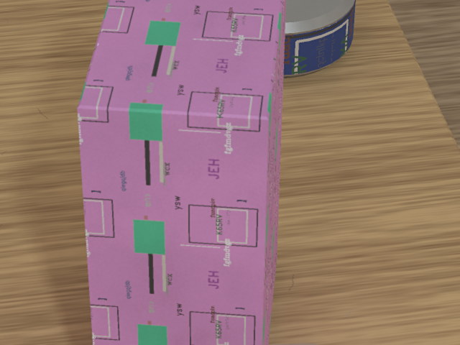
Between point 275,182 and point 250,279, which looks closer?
point 250,279

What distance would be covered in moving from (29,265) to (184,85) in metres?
0.19

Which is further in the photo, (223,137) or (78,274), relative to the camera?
(78,274)

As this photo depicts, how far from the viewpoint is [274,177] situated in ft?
1.99

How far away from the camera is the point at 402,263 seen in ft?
2.29

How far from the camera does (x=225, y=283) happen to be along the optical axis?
564 mm

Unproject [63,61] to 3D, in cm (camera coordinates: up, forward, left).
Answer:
(6.0, 82.3, 9.0)

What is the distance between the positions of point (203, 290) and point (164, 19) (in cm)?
10.1

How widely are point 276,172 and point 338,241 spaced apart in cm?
10.0

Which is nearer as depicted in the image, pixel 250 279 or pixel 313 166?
pixel 250 279

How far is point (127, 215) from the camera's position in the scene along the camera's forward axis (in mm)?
548

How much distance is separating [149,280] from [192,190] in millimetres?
47

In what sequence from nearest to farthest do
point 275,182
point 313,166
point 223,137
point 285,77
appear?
point 223,137 → point 275,182 → point 313,166 → point 285,77

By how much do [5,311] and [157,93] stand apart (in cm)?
18.4

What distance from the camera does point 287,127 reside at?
77.8 cm

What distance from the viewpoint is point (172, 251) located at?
55.7 centimetres

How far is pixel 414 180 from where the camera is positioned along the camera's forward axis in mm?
745

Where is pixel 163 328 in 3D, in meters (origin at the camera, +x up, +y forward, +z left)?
(-0.059, 0.581, 0.025)

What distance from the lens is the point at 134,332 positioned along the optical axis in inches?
23.00

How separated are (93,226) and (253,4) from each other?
0.336ft

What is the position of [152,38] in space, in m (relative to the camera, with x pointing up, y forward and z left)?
(0.049, 0.553, 0.028)

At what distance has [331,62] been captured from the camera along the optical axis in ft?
2.67

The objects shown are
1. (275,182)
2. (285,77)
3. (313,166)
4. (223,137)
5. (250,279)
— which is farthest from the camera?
(285,77)
